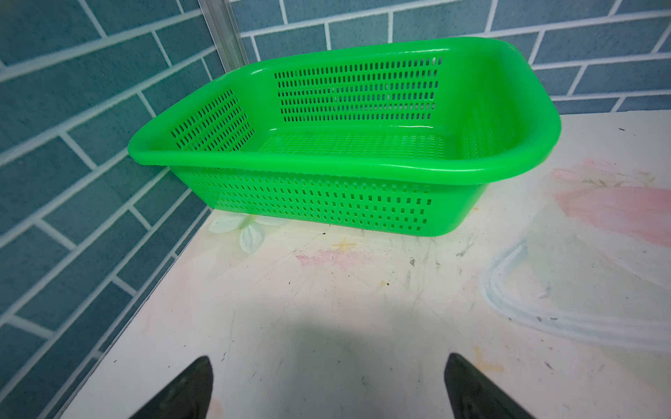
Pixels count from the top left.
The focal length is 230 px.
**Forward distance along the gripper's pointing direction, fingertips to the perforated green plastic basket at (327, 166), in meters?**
0.095 meters

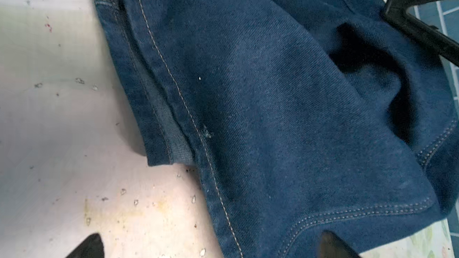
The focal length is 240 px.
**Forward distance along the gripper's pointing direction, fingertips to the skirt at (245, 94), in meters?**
0.075 meters

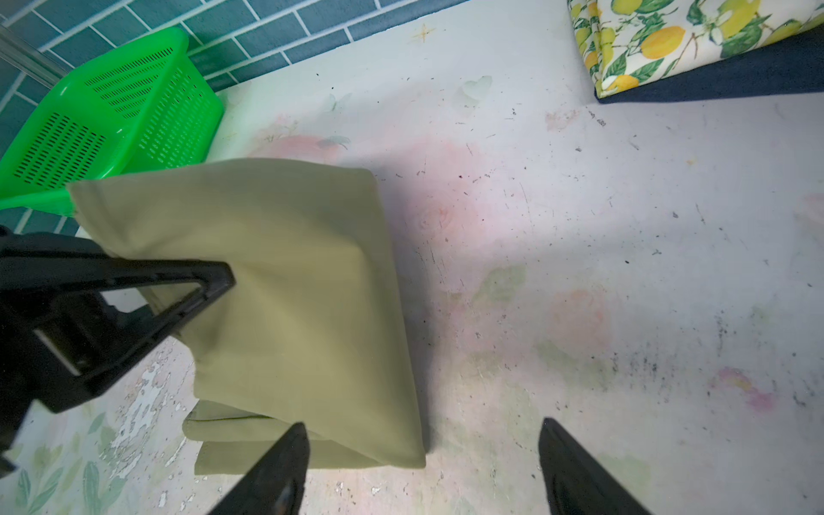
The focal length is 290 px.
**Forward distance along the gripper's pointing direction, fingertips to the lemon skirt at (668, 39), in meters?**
0.198 meters

